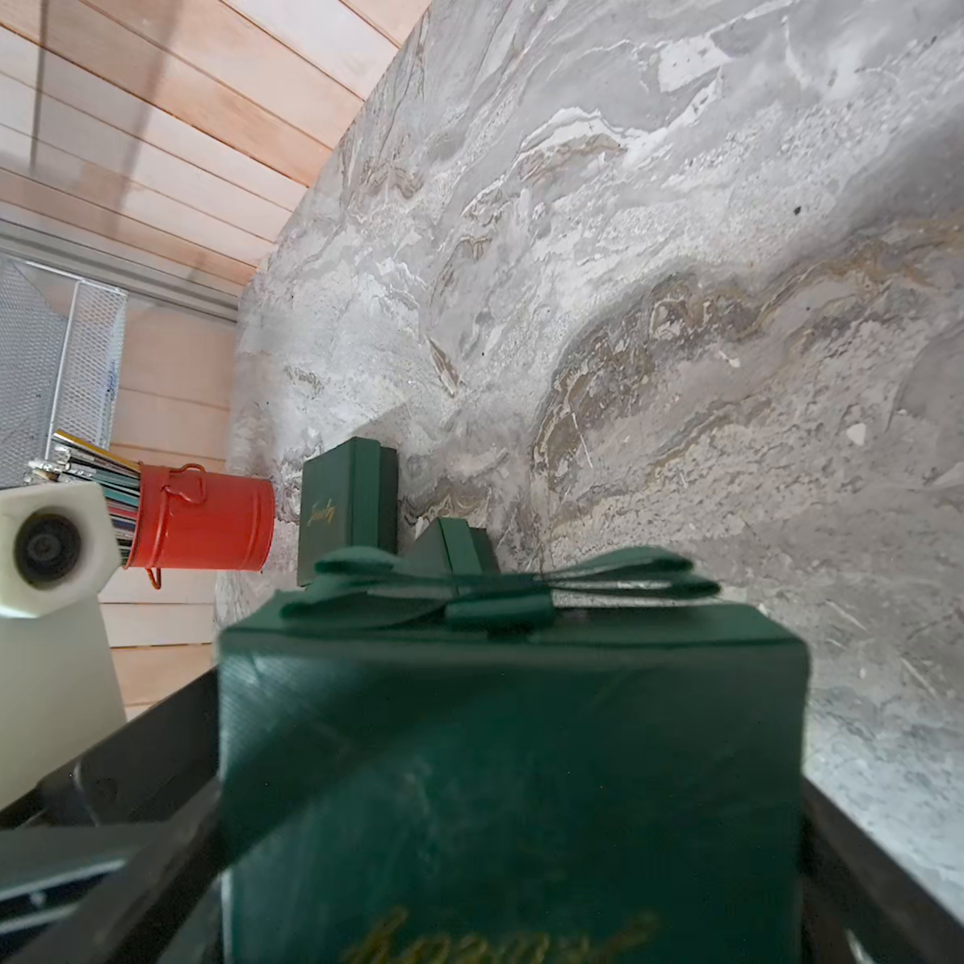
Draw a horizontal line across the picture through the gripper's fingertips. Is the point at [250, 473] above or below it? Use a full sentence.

In the picture, the point at [250, 473] is above the gripper's fingertips.

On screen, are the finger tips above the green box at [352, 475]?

No.

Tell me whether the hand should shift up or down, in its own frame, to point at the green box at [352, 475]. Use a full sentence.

To aim directly at the green box at [352, 475], the end effector must shift, in its own frame, down.

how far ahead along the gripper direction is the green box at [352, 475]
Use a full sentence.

The remaining forward travel before the fingers are even with the green box at [352, 475] is 9.4 inches.

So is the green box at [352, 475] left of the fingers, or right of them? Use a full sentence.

The green box at [352, 475] lies to the gripper's left.

